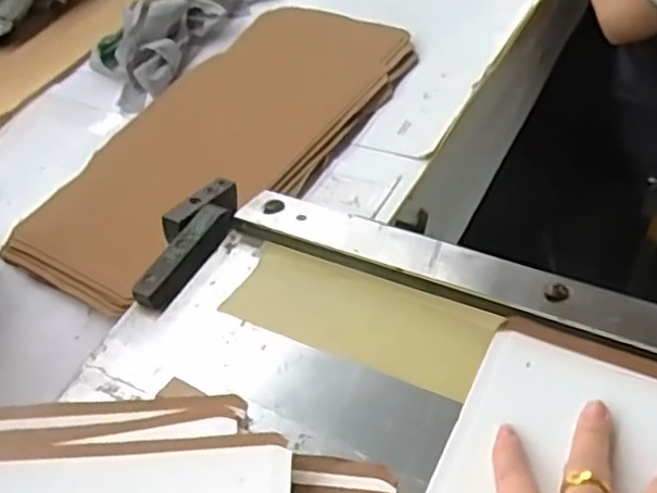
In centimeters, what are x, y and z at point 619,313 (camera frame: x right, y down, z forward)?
(15.6, 3.6, 36.6)

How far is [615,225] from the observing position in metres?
1.082

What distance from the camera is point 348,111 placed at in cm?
70.1

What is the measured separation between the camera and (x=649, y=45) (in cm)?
90.8

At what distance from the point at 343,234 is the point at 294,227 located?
31 mm

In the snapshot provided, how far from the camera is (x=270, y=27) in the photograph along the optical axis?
817mm

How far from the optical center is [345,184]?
64.1 cm

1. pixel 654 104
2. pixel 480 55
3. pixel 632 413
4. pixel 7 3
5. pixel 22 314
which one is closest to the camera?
pixel 632 413

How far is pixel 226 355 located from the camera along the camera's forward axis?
388mm

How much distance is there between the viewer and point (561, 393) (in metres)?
0.347

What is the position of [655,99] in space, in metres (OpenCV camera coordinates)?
(0.445, -0.200, 0.938)

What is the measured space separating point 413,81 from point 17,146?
1.368ft

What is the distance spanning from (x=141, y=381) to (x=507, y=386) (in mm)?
197

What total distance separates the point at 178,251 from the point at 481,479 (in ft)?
0.730

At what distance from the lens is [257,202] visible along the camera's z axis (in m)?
0.456

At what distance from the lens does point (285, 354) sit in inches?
15.20

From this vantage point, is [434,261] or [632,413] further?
[434,261]

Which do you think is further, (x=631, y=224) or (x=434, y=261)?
(x=631, y=224)

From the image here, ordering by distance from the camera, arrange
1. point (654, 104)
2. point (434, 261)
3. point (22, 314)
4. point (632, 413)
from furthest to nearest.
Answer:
point (654, 104), point (22, 314), point (434, 261), point (632, 413)

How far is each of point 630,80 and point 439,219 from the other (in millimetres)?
436

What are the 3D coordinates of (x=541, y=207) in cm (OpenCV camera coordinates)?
(34.3, -6.2, 111.1)

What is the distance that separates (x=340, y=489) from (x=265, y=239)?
0.175m
